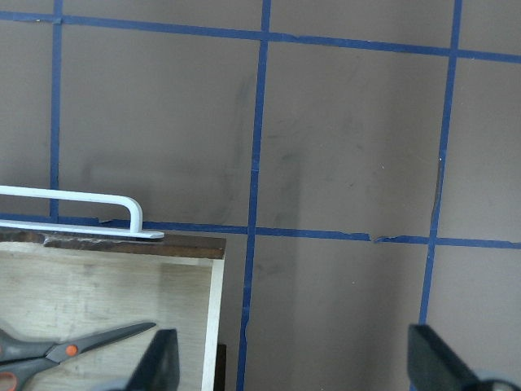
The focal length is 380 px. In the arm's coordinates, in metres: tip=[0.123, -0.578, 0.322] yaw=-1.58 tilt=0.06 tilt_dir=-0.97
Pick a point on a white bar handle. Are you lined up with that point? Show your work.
White bar handle: at (136, 231)
Going straight down, the gripper lands at: (260, 226)
Offset right in the picture ≈ -0.113 m
Offset up in the picture ≈ 0.019 m
Picture right, in the arm's axes = (cos(yaw), sin(yaw)) = (cos(-1.58), sin(-1.58)) = (-0.009, -1.000)
Picture up, in the arm's axes = (-sin(yaw), cos(yaw)) = (1.000, -0.009)
Move = offset right × picture right + offset up × picture up = -0.113 × (-0.009, -1.000) + 0.019 × (1.000, -0.009) = (0.020, 0.113) m
Target = tip + move = (0.123, -0.578) + (0.020, 0.113) = (0.143, -0.465) m
Length of the move = √(0.020² + 0.113²) = 0.115 m
Lined up (within 0.02 m)? 0.115 ≥ 0.02, so no
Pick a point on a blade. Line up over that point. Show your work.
Blade: at (66, 350)
Going straight down, the gripper lands at: (260, 226)
Offset right in the picture ≈ -0.189 m
Offset up in the picture ≈ -0.096 m
Picture right, in the arm's axes = (cos(yaw), sin(yaw)) = (cos(-1.58), sin(-1.58)) = (-0.009, -1.000)
Picture up, in the arm's axes = (-sin(yaw), cos(yaw)) = (1.000, -0.009)
Move = offset right × picture right + offset up × picture up = -0.189 × (-0.009, -1.000) + (-0.096) × (1.000, -0.009) = (-0.094, 0.190) m
Target = tip + move = (0.123, -0.578) + (-0.094, 0.190) = (0.029, -0.388) m
Length of the move = √((-0.094)² + 0.190²) = 0.212 m
Already lined up (within 0.02 m)? 0.212 ≥ 0.02, so no
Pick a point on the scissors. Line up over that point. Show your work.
Scissors: at (26, 358)
Going straight down, the gripper lands at: (260, 226)
Offset right in the picture ≈ -0.226 m
Offset up in the picture ≈ -0.102 m
Picture right, in the arm's axes = (cos(yaw), sin(yaw)) = (cos(-1.58), sin(-1.58)) = (-0.009, -1.000)
Picture up, in the arm's axes = (-sin(yaw), cos(yaw)) = (1.000, -0.009)
Move = offset right × picture right + offset up × picture up = -0.226 × (-0.009, -1.000) + (-0.102) × (1.000, -0.009) = (-0.100, 0.227) m
Target = tip + move = (0.123, -0.578) + (-0.100, 0.227) = (0.023, -0.351) m
Length of the move = √((-0.100)² + 0.227²) = 0.248 m
Already lined up (within 0.02 m)? 0.248 ≥ 0.02, so no
